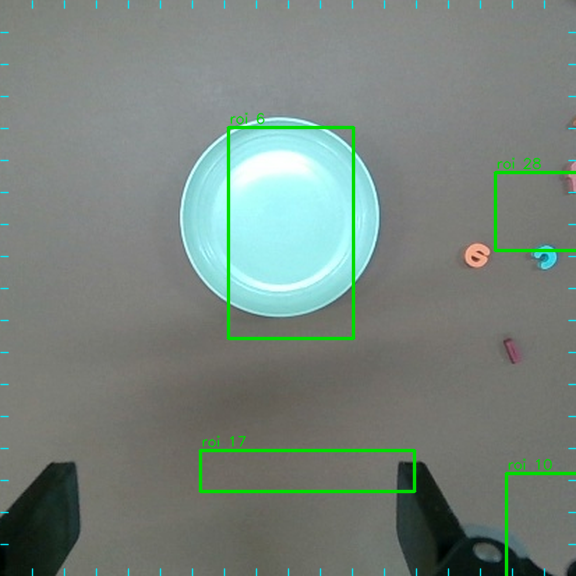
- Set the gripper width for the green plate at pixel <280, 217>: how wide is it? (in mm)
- 198 millimetres.
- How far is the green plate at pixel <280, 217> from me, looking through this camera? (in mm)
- 556 millimetres.
